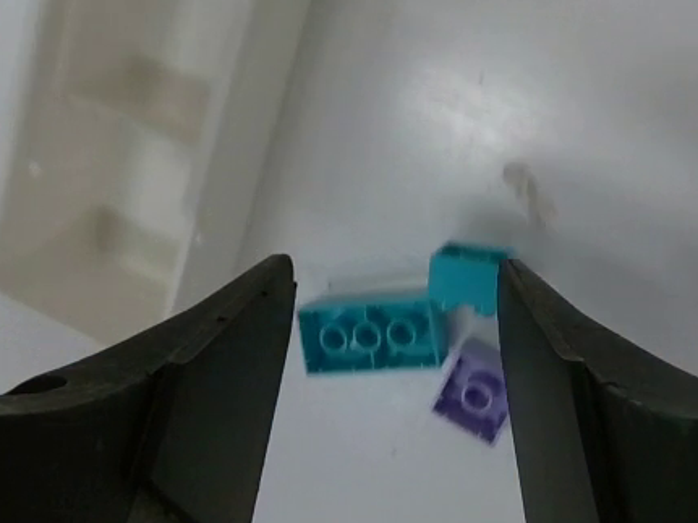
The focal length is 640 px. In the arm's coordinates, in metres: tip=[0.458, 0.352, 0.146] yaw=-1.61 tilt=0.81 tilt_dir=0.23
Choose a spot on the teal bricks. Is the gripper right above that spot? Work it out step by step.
Teal bricks: pixel (371, 337)
Going straight down, the gripper lands at: (487, 204)
Offset right in the picture: about -0.047 m
Offset up in the picture: about -0.057 m
Picture right, in the arm's axes = (cos(yaw), sin(yaw)) = (cos(-1.61), sin(-1.61)) = (-0.039, -0.999)
Picture up, in the arm's axes = (-sin(yaw), cos(yaw)) = (0.999, -0.039)
Move = offset right * picture right + offset up * picture up = -0.047 * (-0.039, -0.999) + (-0.057) * (0.999, -0.039) = (-0.055, 0.049) m
New position = tip + move = (0.458, 0.352) + (-0.055, 0.049) = (0.403, 0.401) m
Distance to move = sqrt((-0.055)^2 + 0.049^2) = 0.074 m
Lined up (within 0.02 m)? 0.074 >= 0.02, so no
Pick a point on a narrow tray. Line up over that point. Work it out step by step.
Narrow tray: pixel (153, 114)
Going straight down, the gripper lands at: (487, 204)
Offset right in the picture: about -0.164 m
Offset up in the picture: about 0.039 m
Picture right, in the arm's axes = (cos(yaw), sin(yaw)) = (cos(-1.61), sin(-1.61)) = (-0.039, -0.999)
Picture up, in the arm's axes = (-sin(yaw), cos(yaw)) = (0.999, -0.039)
Move = offset right * picture right + offset up * picture up = -0.164 * (-0.039, -0.999) + 0.039 * (0.999, -0.039) = (0.045, 0.162) m
New position = tip + move = (0.458, 0.352) + (0.045, 0.162) = (0.503, 0.514) m
Distance to move = sqrt(0.045^2 + 0.162^2) = 0.168 m
Lined up already (within 0.02 m)? 0.168 >= 0.02, so no
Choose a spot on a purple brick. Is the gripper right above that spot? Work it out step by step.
Purple brick: pixel (475, 399)
Going straight down, the gripper lands at: (487, 204)
Offset right in the picture: about -0.001 m
Offset up in the picture: about -0.080 m
Picture right, in the arm's axes = (cos(yaw), sin(yaw)) = (cos(-1.61), sin(-1.61)) = (-0.039, -0.999)
Picture up, in the arm's axes = (-sin(yaw), cos(yaw)) = (0.999, -0.039)
Move = offset right * picture right + offset up * picture up = -0.001 * (-0.039, -0.999) + (-0.080) * (0.999, -0.039) = (-0.080, 0.004) m
New position = tip + move = (0.458, 0.352) + (-0.080, 0.004) = (0.378, 0.356) m
Distance to move = sqrt((-0.080)^2 + 0.004^2) = 0.080 m
Lined up (within 0.02 m)? 0.080 >= 0.02, so no
